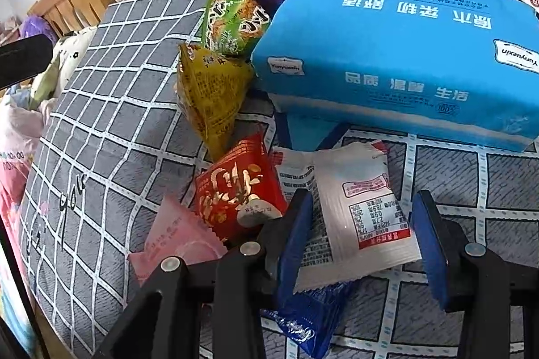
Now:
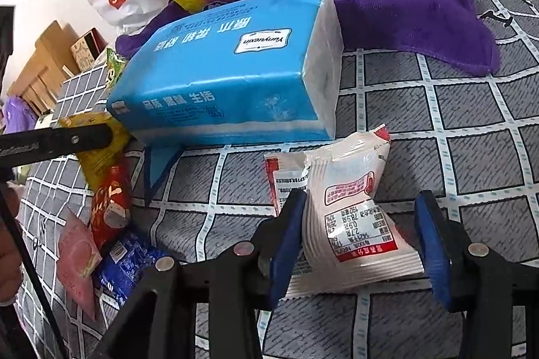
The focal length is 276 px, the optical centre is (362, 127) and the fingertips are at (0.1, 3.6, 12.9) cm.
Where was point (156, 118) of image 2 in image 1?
[345, 93]
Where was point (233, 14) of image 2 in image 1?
[460, 3]
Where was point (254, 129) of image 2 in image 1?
[467, 131]
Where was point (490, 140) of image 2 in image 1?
out of view
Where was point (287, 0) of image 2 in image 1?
[507, 10]
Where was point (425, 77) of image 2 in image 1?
out of view
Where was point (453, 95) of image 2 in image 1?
out of view
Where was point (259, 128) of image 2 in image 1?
[473, 131]
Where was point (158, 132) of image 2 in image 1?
[320, 103]
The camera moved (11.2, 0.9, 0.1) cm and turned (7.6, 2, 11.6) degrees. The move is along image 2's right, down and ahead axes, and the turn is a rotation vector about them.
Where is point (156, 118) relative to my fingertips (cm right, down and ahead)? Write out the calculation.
In image 1: (345, 93)
Lens distortion: too large to triangulate
Depth ≈ 13.5 cm
Right of the camera ≈ -12.7 cm
Down from the camera ≈ -0.5 cm
From the fingertips = (right, down, depth) - fingertips = (-12.7, -0.5, 13.5) - (0.1, 3.6, 12.9) = (-12.8, -4.1, 0.6) cm
If I closed now, would that point be between the fingertips? no
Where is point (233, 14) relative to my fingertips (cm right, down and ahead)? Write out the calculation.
In image 1: (460, 3)
Lens distortion: too large to triangulate
Depth ≈ 14.2 cm
Right of the camera ≈ -7.7 cm
Down from the camera ≈ -6.7 cm
From the fingertips = (right, down, depth) - fingertips = (-7.7, -6.7, 14.2) - (0.1, 3.6, 12.9) = (-7.8, -10.3, 1.3) cm
If I closed now, would that point be between the fingertips? no
